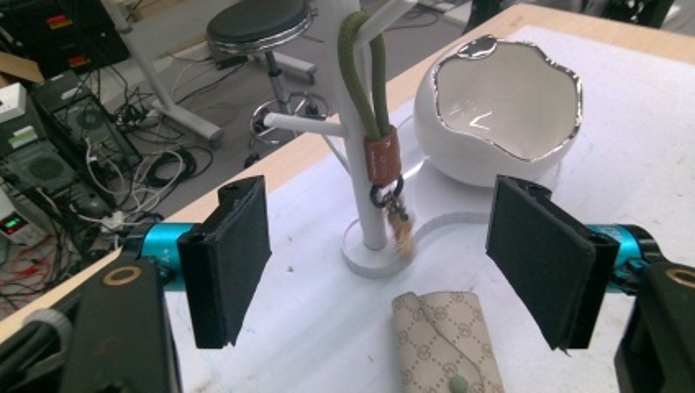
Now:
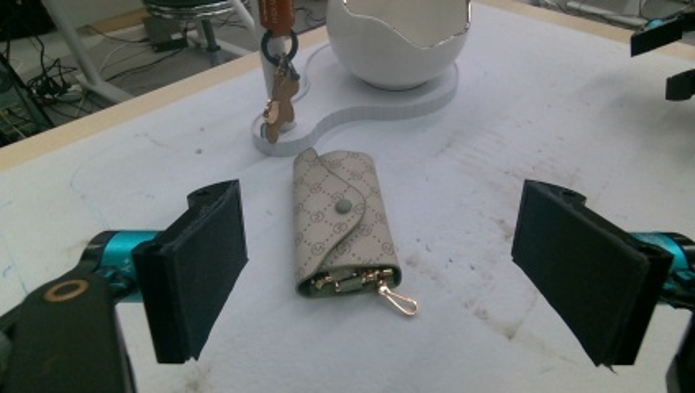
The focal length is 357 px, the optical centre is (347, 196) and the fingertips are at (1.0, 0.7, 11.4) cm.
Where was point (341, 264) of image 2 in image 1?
out of view
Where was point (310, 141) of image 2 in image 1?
[404, 263]
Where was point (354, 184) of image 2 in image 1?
[465, 346]
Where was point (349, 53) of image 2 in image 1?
[443, 158]
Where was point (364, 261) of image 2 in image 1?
out of view
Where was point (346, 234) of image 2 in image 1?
out of view
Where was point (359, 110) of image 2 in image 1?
[453, 216]
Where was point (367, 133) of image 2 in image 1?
[463, 243]
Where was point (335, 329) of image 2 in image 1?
out of view
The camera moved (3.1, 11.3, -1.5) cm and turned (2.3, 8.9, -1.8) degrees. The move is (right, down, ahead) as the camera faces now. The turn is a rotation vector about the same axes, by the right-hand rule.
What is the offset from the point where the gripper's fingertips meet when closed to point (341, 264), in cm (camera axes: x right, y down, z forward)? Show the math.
In image 1: out of view, so can't triangulate
Depth ≈ 20.0 cm
Right of the camera = (x - centre x) * depth / focal length = (341 - 347) * 20.0 / 357 = -0.3 cm
Down from the camera = (y - centre y) * depth / focal length = (264 - 196) * 20.0 / 357 = 3.8 cm
Offset = (right, down, depth) - fingertips = (-0.3, 3.8, 20.0) - (1.0, 0.7, 11.4) = (-1.3, 3.1, 8.6) cm
Is that point where the fingertips would close? no
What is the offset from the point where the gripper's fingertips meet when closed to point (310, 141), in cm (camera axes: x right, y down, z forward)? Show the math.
In image 1: (404, 263)
Lens distortion: small
Without the rotation = (404, 263) rotated by (-2.3, -8.9, 1.8) degrees = (346, 278)
Parallax in y = 278 - 141 = 137 px
Pixels from centre = 278 - 196 = 82 px
Depth = (focal length * move down - pixels from centre * move ahead) / parallax = (357 * 11.3 - 82 * (-1.5)) / 137 = (4034.1 - (-123)) / 137 = 4157.1 / 137 = 30.3 cm
Right of the camera = (x - centre x) * depth / focal length = (310 - 347) * 30.3 / 357 = -3.1 cm
Down from the camera = (y - centre y) * depth / focal length = (141 - 196) * 30.3 / 357 = -4.7 cm
Offset = (right, down, depth) - fingertips = (-3.1, -4.7, 30.3) - (1.0, 0.7, 11.4) = (-4.1, -5.4, 18.9) cm
Is that point where the fingertips would close? no
